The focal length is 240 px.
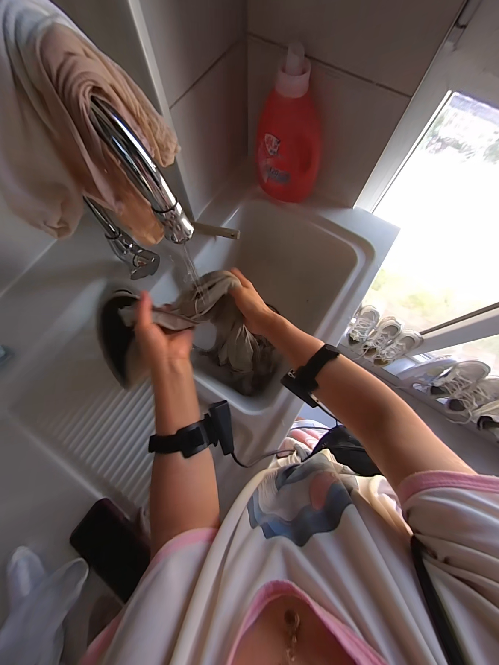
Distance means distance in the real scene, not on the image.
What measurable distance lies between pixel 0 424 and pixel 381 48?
90.2cm

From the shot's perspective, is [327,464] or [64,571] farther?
[64,571]

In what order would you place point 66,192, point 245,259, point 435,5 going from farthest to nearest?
point 245,259, point 435,5, point 66,192

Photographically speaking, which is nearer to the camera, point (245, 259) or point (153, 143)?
point (153, 143)

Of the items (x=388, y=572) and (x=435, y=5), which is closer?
(x=388, y=572)

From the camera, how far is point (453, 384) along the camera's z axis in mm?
1038

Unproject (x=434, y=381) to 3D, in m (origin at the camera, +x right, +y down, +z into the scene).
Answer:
(0.836, 0.221, 1.085)

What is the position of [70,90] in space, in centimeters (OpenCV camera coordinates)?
(-11.2, -15.2, 15.1)

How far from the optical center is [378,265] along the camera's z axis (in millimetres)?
511

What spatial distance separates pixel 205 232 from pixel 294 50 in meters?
0.31

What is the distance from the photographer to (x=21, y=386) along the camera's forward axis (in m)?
0.47

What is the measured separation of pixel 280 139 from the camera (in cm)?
44.2

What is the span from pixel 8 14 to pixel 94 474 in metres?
0.55

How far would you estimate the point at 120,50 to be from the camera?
0.28 m

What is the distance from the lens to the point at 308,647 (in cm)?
15.5

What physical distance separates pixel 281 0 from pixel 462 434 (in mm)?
1673

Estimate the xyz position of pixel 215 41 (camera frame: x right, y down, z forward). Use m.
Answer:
(-0.054, -0.454, 0.374)

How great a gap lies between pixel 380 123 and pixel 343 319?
0.34 metres

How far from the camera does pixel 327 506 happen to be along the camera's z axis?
259mm

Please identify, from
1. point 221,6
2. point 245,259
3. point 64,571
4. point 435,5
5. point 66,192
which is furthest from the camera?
point 245,259

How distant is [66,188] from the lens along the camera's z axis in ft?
0.67

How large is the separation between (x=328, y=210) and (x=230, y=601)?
663 millimetres

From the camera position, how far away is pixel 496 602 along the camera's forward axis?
132 millimetres
